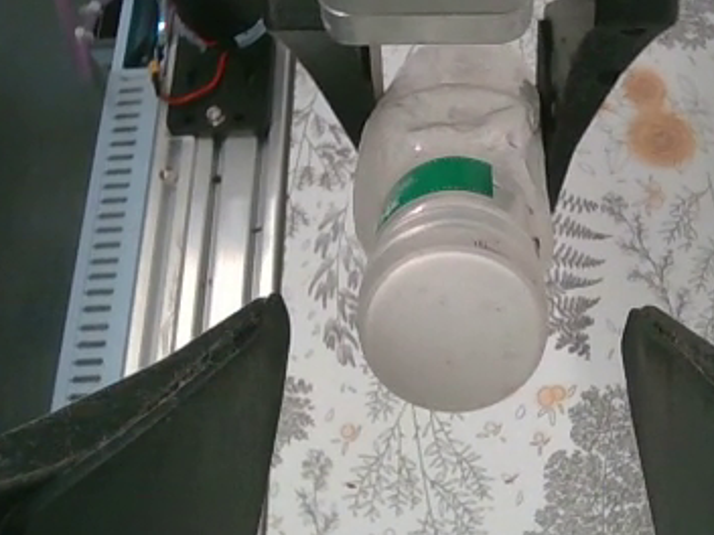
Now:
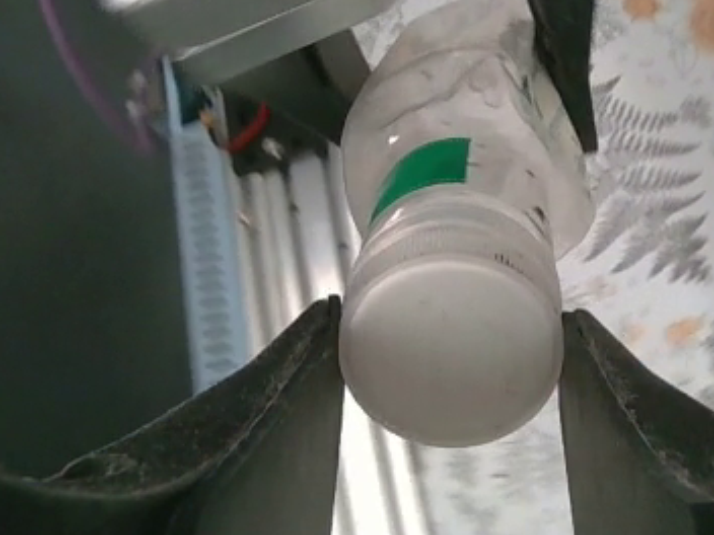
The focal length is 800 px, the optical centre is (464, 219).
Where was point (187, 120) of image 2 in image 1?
[133, 62]
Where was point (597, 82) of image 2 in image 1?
hidden
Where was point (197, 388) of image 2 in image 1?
[65, 325]
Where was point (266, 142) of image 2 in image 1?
[212, 110]
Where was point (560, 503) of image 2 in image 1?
[403, 524]
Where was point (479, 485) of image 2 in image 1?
[330, 490]
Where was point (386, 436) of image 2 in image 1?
hidden
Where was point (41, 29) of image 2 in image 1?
out of view
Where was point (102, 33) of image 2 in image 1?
out of view
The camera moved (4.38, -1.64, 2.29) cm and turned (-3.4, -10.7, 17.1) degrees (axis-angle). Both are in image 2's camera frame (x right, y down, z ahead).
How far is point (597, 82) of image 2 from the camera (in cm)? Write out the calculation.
In image 1: hidden, so can't triangulate
Depth ≈ 49.9 cm
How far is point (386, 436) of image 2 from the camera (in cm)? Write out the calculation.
In image 1: hidden, so can't triangulate
Depth ≈ 46.7 cm
